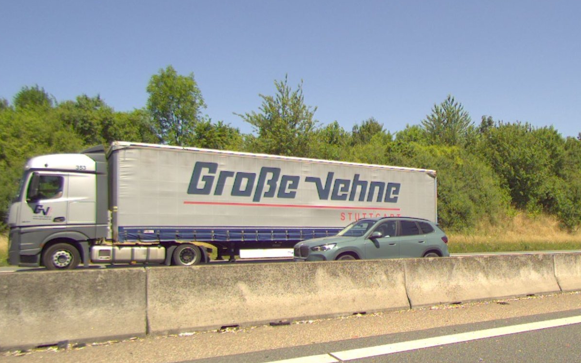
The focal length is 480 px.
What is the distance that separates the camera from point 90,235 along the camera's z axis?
1595 cm

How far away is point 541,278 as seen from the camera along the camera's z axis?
29.8 feet

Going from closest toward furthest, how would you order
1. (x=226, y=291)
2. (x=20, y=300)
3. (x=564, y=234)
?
(x=20, y=300), (x=226, y=291), (x=564, y=234)

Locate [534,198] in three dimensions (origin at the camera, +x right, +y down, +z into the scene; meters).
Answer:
(24.73, 1.50, 45.27)

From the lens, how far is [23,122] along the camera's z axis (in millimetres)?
11734

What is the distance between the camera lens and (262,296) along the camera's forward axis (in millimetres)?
6718

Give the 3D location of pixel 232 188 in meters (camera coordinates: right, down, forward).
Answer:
(-2.07, 0.25, 17.88)

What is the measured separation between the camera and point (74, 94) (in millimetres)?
30310

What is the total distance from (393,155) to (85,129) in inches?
842

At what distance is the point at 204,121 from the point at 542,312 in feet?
111

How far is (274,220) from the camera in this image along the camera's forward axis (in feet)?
60.6

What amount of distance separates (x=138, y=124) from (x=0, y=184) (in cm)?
1980

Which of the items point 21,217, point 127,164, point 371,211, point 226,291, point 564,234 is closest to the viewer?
point 226,291

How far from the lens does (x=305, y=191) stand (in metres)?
19.1

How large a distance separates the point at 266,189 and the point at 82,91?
17442 millimetres

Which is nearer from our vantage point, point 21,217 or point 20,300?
point 20,300

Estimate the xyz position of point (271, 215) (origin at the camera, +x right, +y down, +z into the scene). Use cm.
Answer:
(-67, 124, 1847)

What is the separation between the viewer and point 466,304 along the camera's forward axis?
7.50 m

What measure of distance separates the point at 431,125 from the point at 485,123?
258 inches

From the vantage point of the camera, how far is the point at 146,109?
30.9 m

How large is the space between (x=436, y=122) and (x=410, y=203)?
29.9m

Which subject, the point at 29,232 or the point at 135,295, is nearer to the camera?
the point at 135,295
